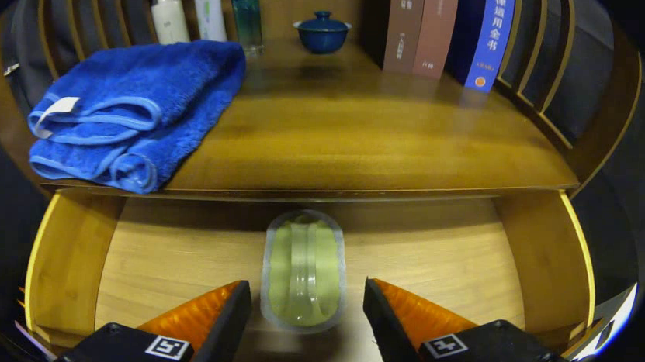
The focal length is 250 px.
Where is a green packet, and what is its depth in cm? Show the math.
Position in the image: (304, 271)
Opposite edges: (261, 271), (345, 271)
Span in the image = 345 - 261 = 84 px
Actual span ≈ 7.6 cm
Distance from the camera = focal length * actual span / span in the image = 250 * 7.6 / 84 = 22.6 cm
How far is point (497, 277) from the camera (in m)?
0.204
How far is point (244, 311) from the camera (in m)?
0.122
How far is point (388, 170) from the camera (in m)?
0.152
